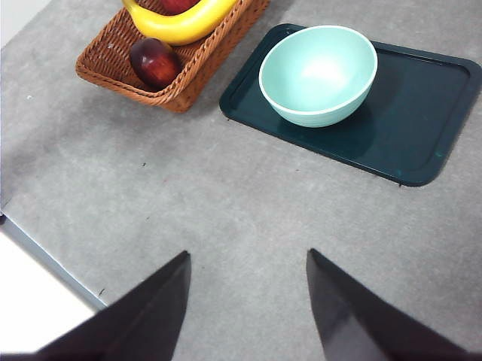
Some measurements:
Question: To spot the dark tray @ (x=399, y=137) near the beginning of an edge-to-edge sweep of the photo, should the sweep begin at the left or right edge?
Options: left | right
Answer: right

Question: Is it false that the dark tray @ (x=399, y=137) sits left of the photo's centre?
Options: yes | no
Answer: yes

Question: To put the teal bowl @ (x=317, y=74) at the image centre by turning the camera, should the camera turn left or right?
Options: right | left
Answer: right

